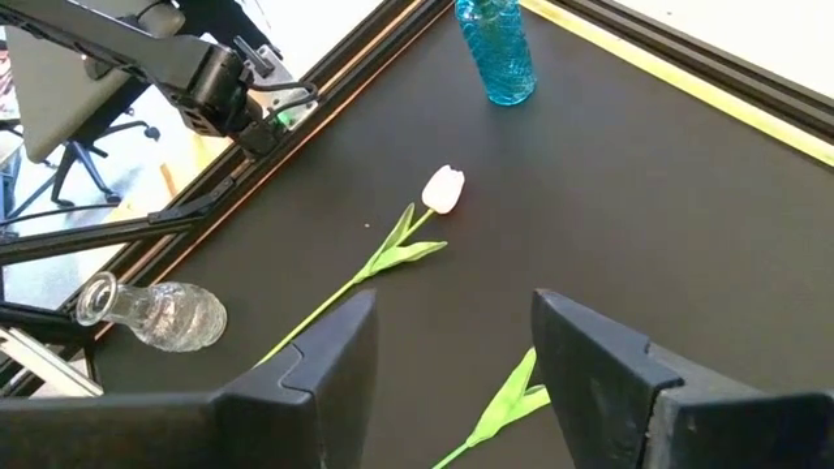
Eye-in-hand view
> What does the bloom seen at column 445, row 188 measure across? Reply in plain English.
Maybe 3.3 centimeters.
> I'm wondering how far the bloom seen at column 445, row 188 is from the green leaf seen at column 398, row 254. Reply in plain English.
Estimated: 8.0 centimeters.
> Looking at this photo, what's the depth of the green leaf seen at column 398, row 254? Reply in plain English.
I'd estimate 41.8 centimeters.
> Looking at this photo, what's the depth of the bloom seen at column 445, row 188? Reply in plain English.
Roughly 41.5 centimeters.
